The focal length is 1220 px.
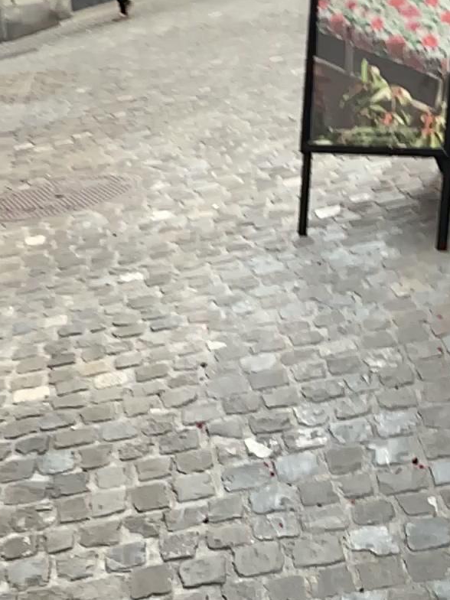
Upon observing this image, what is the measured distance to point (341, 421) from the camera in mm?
2801

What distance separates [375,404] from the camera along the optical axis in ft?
9.34

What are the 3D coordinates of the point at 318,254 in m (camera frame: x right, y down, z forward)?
(0.29, -0.14, 3.76)

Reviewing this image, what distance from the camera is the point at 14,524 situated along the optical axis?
2605 mm

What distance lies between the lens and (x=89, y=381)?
126 inches

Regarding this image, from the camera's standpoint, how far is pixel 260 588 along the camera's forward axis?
230cm

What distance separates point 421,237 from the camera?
374 cm

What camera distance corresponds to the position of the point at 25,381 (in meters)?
3.25

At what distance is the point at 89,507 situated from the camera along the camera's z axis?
2.63 m

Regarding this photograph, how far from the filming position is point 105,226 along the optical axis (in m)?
4.48
